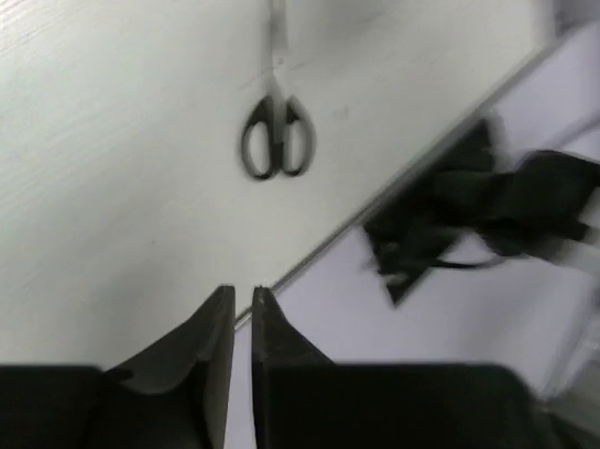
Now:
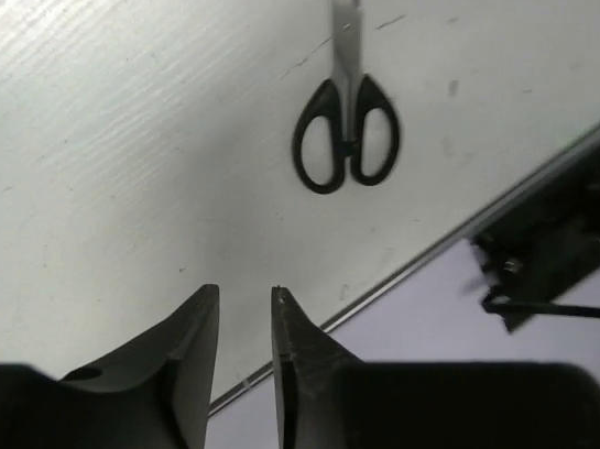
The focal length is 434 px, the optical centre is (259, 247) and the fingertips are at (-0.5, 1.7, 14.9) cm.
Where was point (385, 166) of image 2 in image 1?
[303, 163]
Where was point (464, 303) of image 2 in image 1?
[360, 280]
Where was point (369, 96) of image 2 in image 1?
[293, 111]
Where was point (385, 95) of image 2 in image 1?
[304, 111]
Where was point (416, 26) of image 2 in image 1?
[321, 68]
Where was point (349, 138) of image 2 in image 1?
[278, 141]
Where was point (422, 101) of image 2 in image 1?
[326, 120]
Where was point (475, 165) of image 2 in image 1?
[361, 168]
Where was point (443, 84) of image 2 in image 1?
[338, 109]
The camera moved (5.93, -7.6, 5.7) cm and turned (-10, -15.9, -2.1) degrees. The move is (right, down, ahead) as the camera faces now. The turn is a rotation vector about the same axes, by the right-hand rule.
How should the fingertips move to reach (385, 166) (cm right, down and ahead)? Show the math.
In image 1: (303, 163)
Lens distortion: small
Without the rotation = (303, 163) rotated by (10, 15.9, 2.1) degrees = (443, 75)
Parallax in y = 75 − 166 = -91 px
Pixels from centre = 75 − 247 = -172 px
Depth = (focal length × move down − pixels from centre × move ahead) ÷ parallax = (434 × (-7.6) − (-172) × 5.7) ÷ (-91) = (-3298.4 − (-980.4)) ÷ (-91) = -2318 ÷ (-91) = 25.5 cm
Right of the camera = (x − centre x) × depth ÷ focal length = (385 − 259) × 25.5 ÷ 434 = 7.4 cm
Down from the camera = (y − centre y) × depth ÷ focal length = (166 − 247) × 25.5 ÷ 434 = -4.8 cm
Offset = (right, down, depth) − fingertips = (7.4, -4.8, 25.5) − (-0.5, 1.7, 14.9) = (7.9, -6.5, 10.6) cm
If I closed now, would that point be between the fingertips? no
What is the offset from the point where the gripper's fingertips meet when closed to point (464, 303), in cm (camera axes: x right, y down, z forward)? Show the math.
In image 1: (360, 280)
Lens distortion: small
Without the rotation = (360, 280) rotated by (10, 15.9, 2.1) degrees = (500, 210)
Parallax in y = 210 − 303 = -93 px
Pixels from centre = 210 − 247 = -37 px
Depth = (focal length × move down − pixels from centre × move ahead) ÷ parallax = (434 × (-7.6) − (-37) × 5.7) ÷ (-93) = (-3298.4 − (-210.9)) ÷ (-93) = -3087.5 ÷ (-93) = 33.2 cm
Right of the camera = (x − centre x) × depth ÷ focal length = (464 − 259) × 33.2 ÷ 434 = 15.7 cm
Down from the camera = (y − centre y) × depth ÷ focal length = (303 − 247) × 33.2 ÷ 434 = 4.3 cm
Offset = (right, down, depth) − fingertips = (15.7, 4.3, 33.2) − (-0.5, 1.7, 14.9) = (16.2, 2.6, 18.3) cm
If I closed now, would that point be between the fingertips? no
